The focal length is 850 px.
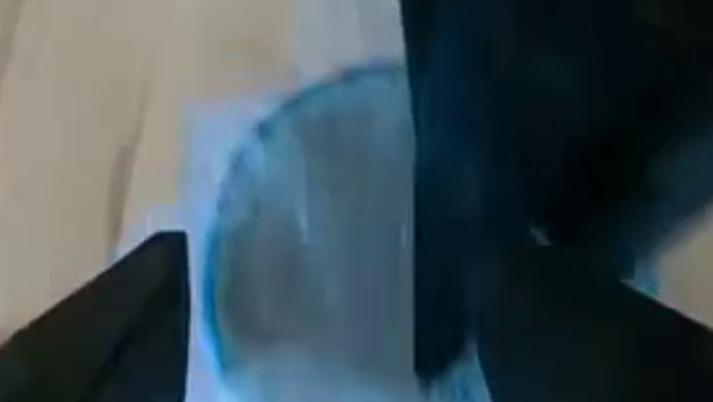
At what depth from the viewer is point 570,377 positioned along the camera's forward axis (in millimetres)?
83

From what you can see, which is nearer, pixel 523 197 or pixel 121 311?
pixel 121 311

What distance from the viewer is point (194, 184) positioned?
24.9cm

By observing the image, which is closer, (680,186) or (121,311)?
(121,311)

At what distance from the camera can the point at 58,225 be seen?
0.234 metres

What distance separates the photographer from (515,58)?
0.120 m

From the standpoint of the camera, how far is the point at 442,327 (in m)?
0.148

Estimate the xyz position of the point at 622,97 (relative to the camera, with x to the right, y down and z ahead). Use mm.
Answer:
(38, -15, 125)

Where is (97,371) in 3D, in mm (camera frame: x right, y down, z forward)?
(-20, 13, 66)

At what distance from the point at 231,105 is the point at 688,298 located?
0.518 feet

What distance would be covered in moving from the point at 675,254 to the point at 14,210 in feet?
0.683

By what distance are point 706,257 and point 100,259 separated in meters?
0.195

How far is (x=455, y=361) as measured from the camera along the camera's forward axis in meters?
0.150

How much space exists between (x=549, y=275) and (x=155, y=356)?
0.042 meters

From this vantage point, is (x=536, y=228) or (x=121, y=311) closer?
(x=121, y=311)

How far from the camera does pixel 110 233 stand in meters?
0.237

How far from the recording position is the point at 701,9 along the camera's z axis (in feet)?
0.377

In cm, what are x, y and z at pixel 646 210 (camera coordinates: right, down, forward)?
(4.4, 0.1, 13.7)

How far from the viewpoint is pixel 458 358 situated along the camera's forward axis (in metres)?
0.149

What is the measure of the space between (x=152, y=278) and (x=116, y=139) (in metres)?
0.169
